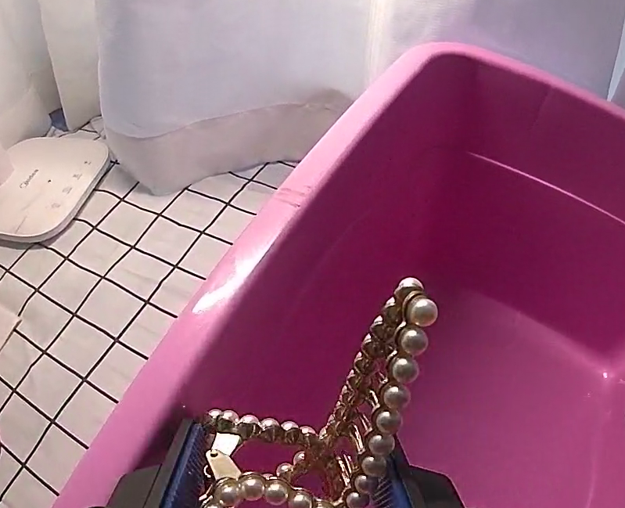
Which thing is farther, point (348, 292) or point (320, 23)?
point (320, 23)

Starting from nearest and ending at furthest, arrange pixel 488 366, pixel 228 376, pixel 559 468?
pixel 228 376 → pixel 559 468 → pixel 488 366

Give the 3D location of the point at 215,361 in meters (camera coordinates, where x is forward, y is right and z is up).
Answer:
(0.130, -0.027, -0.030)

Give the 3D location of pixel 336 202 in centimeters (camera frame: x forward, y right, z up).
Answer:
(18.5, 0.9, 2.0)

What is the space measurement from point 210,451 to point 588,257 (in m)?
0.284

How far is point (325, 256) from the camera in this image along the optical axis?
192 mm

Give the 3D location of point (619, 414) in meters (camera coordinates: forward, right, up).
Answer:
(0.286, 0.228, -0.109)

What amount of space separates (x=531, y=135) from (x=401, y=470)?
234 mm

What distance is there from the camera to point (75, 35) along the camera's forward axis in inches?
15.66

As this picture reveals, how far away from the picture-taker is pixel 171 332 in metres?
0.126

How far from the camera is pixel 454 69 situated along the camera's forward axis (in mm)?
249

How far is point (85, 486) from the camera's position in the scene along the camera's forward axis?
0.096m

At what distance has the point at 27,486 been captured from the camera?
253 mm

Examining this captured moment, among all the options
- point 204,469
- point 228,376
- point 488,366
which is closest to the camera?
point 204,469

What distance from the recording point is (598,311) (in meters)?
0.309

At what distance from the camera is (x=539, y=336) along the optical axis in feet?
1.125

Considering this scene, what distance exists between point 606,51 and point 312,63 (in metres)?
0.238

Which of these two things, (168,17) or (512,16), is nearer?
(512,16)

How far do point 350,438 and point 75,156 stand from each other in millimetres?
433

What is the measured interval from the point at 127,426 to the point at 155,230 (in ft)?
1.009

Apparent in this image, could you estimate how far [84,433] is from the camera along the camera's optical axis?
0.925 ft

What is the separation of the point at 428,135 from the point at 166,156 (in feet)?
0.758

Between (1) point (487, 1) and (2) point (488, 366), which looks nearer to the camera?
(1) point (487, 1)
